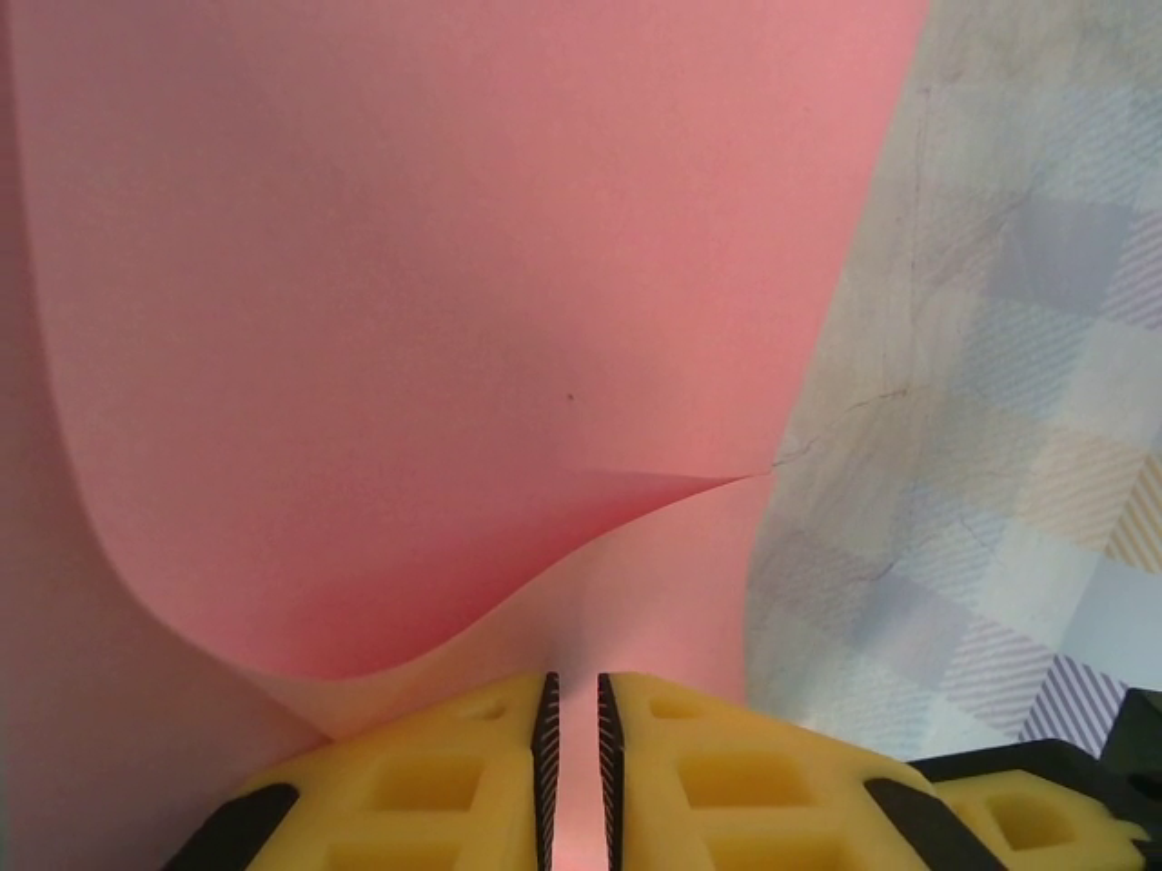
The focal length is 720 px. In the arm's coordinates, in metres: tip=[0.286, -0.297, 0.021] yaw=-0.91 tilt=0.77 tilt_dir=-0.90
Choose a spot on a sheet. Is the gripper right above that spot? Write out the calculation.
Sheet: pixel (456, 273)
Going straight down, the gripper lands at: (560, 695)
Offset right in the image ≈ -0.012 m
Offset up in the image ≈ 0.058 m
Image right, in the arm's axes = (cos(yaw), sin(yaw)) = (cos(-0.91), sin(-0.91)) = (0.614, -0.790)
Image up, in the arm's axes = (-sin(yaw), cos(yaw)) = (0.790, 0.614)
Move = offset right × image right + offset up × image up = -0.012 × (0.614, -0.790) + 0.058 × (0.790, 0.614) = (0.038, 0.045) m
Target = tip + move = (0.286, -0.297) + (0.038, 0.045) = (0.324, -0.252) m
Length of the move = √(0.038² + 0.045²) = 0.059 m
Lined up (within 0.02 m)? 0.059 ≥ 0.02, so no
